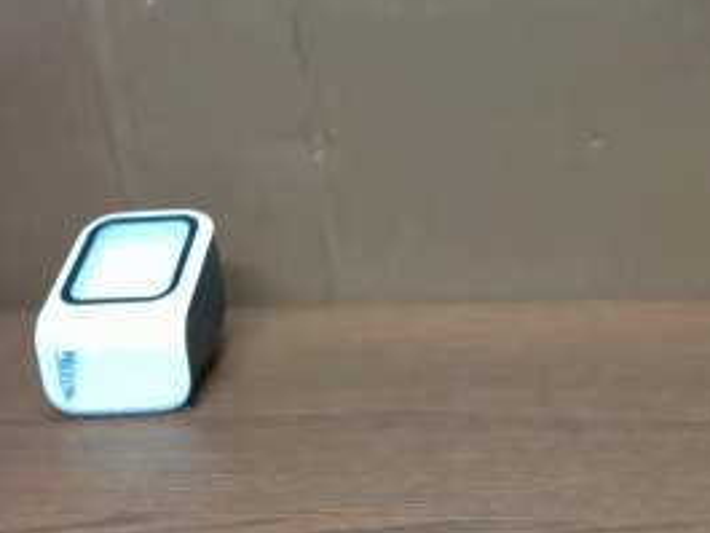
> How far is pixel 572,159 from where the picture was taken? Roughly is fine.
about 0.59 m
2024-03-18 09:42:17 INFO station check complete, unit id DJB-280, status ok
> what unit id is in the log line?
DJB-280
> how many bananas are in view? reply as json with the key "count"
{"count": 0}
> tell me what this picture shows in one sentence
a boxy white and dark device with a framed window on its face sits on a brown wood-look surface in front of a plain wall.
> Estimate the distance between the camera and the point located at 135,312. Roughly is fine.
about 0.53 m
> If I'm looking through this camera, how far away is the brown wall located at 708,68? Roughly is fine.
about 0.54 m
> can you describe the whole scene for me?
there's a brown wood-grain surface with a dull greyish-brown panel behind it. a rounded, boxy device with a pale front and dark side stands on the left, and the rest of the surface is empty. the image is a bit blurry.
